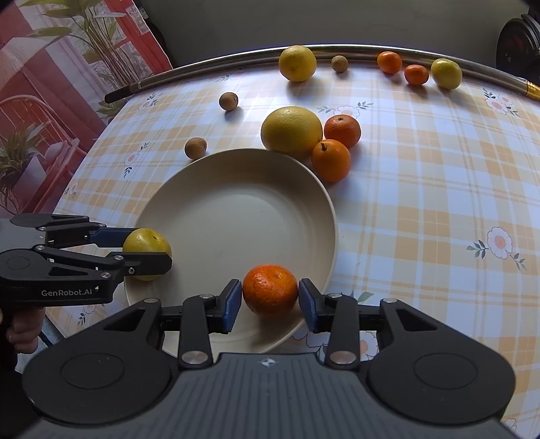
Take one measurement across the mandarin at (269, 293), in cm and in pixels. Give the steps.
True size ~ 3.1 cm
Edges: (269, 318), (270, 264)
Size in the image = sqrt((270 - 269)**2 + (318 - 264)**2) = 54 px
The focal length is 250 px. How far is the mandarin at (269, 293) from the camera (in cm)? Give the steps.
Depth = focal length * true size / size in the image = 250 * 3.1 / 54 = 14.4 cm
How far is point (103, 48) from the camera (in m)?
0.58
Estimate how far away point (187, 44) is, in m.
1.29
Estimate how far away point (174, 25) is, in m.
1.15
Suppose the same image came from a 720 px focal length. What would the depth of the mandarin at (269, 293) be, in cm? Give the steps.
Depth = focal length * true size / size in the image = 720 * 3.1 / 54 = 41.3 cm
